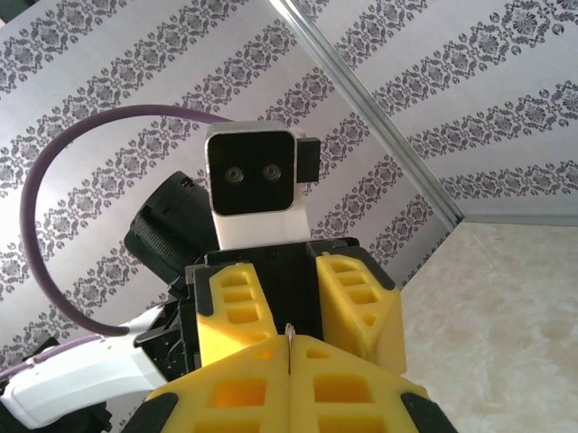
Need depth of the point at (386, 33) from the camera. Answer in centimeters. ~66.2 centimeters
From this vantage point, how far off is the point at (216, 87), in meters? ~0.764 meters
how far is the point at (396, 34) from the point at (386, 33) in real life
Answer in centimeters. ~2.1 centimeters
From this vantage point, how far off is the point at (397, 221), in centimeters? ~89.6 centimeters
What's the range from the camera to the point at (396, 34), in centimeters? ~64.8 centimeters
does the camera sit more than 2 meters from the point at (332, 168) No
